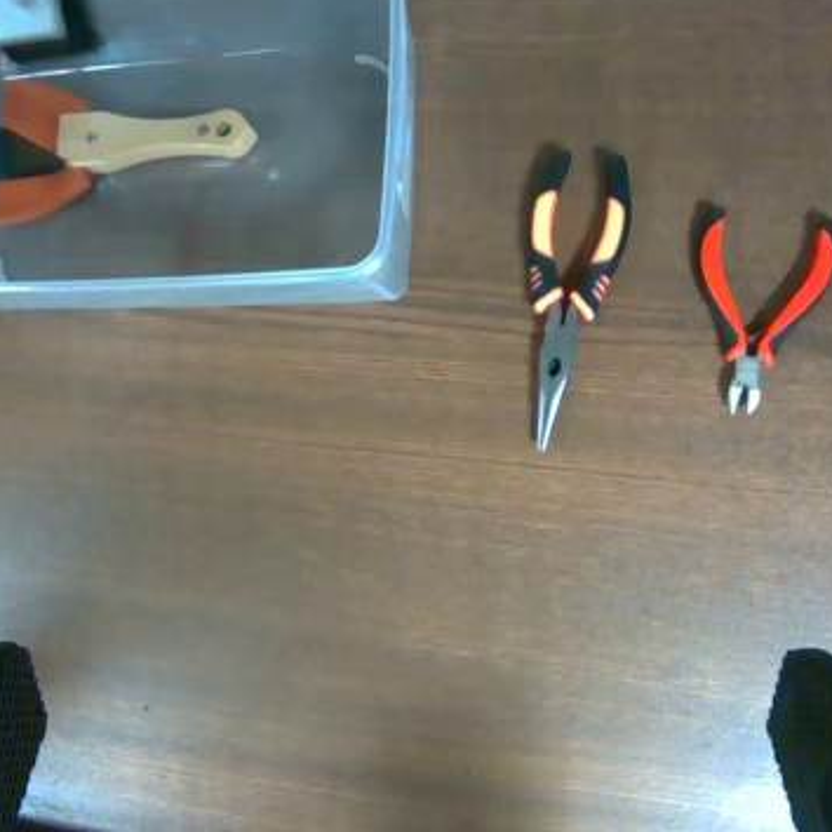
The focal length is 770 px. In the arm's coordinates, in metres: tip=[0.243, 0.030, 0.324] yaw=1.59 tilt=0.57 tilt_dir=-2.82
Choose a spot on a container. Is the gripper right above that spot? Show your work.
Container: at (278, 224)
Where the gripper would land: (519, 538)
Offset right in the image ≈ -0.144 m
Offset up in the image ≈ 0.189 m
Image right, in the arm's axes = (cos(yaw), sin(yaw)) = (cos(1.59), sin(1.59)) = (-0.019, 1.000)
Image up, in the arm's axes = (-sin(yaw), cos(yaw)) = (-1.000, -0.019)
Move = offset right × image right + offset up × image up = -0.144 × (-0.019, 1.000) + 0.189 × (-1.000, -0.019) = (-0.186, -0.148) m
Goal = tip + move = (0.243, 0.030) + (-0.186, -0.148) = (0.057, -0.118) m
Distance to move = √((-0.186)² + (-0.148)²) = 0.238 m
Lined up (within 0.02 m)? 0.238 ≥ 0.02, so no
